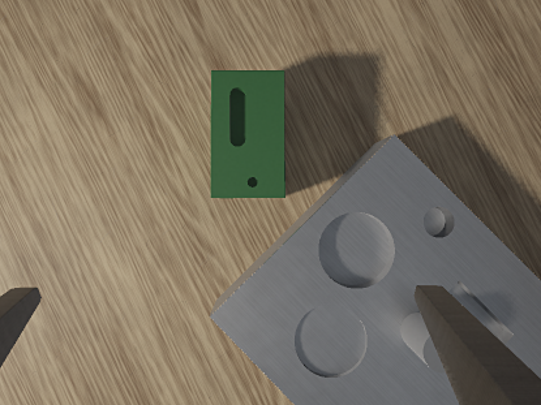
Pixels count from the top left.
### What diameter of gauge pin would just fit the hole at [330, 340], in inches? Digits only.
1.9

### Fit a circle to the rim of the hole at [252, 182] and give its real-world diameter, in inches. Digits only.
0.3

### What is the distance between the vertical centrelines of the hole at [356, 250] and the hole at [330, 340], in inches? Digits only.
2.5

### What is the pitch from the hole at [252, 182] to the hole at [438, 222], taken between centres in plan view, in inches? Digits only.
5.0

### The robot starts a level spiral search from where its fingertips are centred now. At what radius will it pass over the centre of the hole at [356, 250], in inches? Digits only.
2.9

